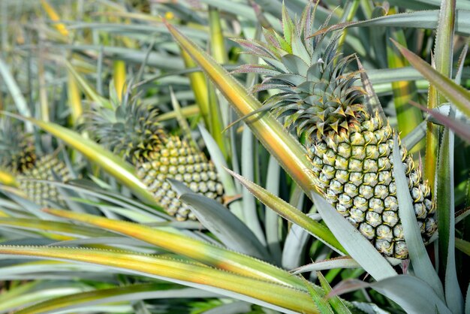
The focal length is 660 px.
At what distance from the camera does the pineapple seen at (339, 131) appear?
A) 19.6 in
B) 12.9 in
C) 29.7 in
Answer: C)
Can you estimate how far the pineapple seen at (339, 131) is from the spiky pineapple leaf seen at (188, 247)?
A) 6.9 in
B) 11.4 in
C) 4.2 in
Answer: B)
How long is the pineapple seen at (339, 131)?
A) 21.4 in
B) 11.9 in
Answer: B)
